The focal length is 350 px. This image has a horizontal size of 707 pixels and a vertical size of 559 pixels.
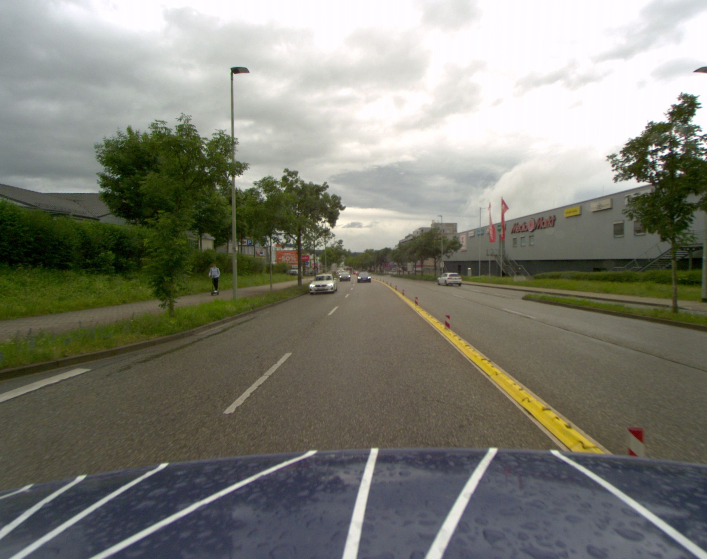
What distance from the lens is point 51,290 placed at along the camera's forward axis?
15.7 meters

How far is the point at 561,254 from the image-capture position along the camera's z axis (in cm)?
4523

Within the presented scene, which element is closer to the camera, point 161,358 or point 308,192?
point 161,358

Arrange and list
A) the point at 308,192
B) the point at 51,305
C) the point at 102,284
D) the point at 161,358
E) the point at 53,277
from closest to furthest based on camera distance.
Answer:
the point at 161,358 → the point at 51,305 → the point at 53,277 → the point at 102,284 → the point at 308,192

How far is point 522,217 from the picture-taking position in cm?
5489

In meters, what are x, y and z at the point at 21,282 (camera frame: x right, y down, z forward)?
(-13.39, 0.11, 15.22)

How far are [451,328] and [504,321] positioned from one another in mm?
3864

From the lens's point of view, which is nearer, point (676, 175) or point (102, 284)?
point (676, 175)

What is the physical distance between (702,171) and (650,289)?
13.6m

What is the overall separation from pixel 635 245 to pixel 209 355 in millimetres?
40446

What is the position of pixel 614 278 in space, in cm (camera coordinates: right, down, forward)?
(2014, -7, 2567)

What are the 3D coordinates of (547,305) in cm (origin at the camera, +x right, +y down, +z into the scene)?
(939, 123, 1626)

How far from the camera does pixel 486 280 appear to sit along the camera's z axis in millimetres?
42265

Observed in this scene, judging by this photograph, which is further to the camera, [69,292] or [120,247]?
[120,247]

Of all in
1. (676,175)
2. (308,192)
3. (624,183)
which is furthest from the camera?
(308,192)

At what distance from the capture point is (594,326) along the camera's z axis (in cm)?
995

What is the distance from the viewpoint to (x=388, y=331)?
30.6 ft

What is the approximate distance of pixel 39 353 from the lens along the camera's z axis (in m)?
6.80

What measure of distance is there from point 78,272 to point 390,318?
1713cm

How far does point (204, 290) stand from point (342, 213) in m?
12.8

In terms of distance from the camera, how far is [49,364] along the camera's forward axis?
21.5 feet

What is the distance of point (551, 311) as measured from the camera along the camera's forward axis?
1343cm

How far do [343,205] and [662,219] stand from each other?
901 inches
